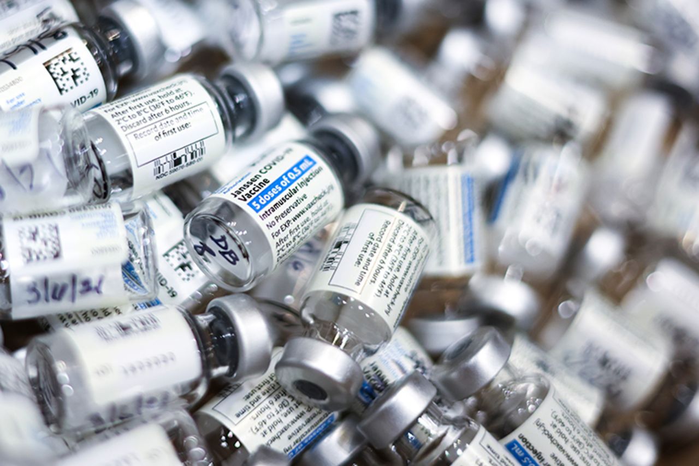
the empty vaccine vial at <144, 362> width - 1.4 cm.
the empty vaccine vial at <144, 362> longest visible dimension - 3.5 cm.
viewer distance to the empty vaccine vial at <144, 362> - 14.2 cm.
